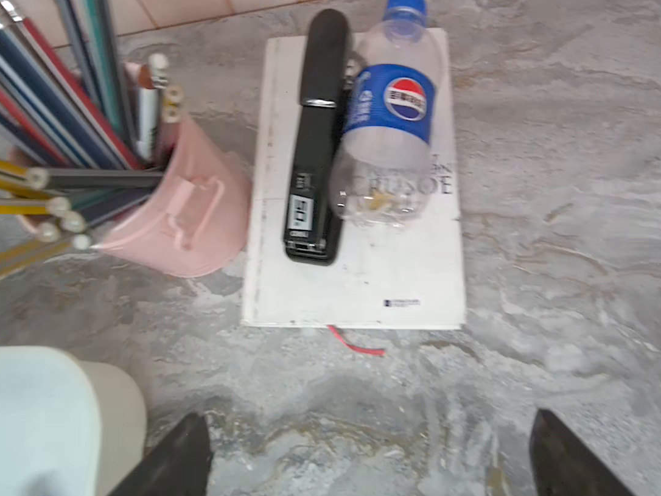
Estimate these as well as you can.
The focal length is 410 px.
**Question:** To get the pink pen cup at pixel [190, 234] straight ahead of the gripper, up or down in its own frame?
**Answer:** Go down.

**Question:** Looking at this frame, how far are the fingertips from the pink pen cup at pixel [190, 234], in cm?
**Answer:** I estimate 18.6 cm.

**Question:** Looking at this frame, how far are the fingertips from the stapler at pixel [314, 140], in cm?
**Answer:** I estimate 19.0 cm.

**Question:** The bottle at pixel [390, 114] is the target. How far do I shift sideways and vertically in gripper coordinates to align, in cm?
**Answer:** Shift 0.9 cm to the right and 2.3 cm up.

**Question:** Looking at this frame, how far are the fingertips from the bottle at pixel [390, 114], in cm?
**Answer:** I estimate 18.2 cm.

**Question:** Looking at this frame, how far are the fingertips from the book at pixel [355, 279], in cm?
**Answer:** I estimate 18.5 cm.

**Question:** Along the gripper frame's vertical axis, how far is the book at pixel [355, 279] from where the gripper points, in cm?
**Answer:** In gripper coordinates, the vertical correction needed to align with the book at pixel [355, 279] is 8.1 cm down.

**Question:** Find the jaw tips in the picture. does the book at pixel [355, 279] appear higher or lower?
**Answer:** In the picture, the book at pixel [355, 279] appears higher than the jaw tips.

